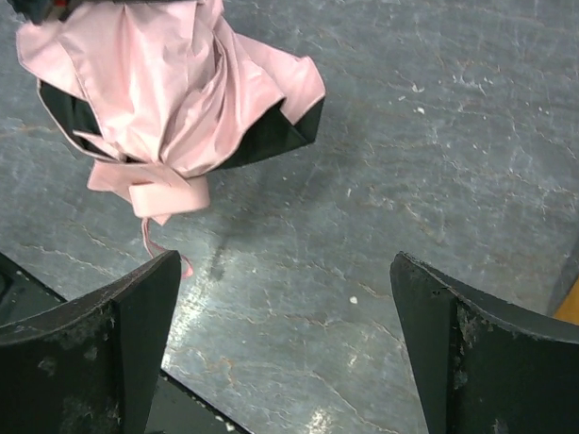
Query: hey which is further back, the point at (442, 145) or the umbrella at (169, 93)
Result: the point at (442, 145)
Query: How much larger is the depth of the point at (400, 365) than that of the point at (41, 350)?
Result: 10.4 inches
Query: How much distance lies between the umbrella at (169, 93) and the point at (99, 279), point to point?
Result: 9.4 inches
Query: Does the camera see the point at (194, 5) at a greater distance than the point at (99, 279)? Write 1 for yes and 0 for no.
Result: 0
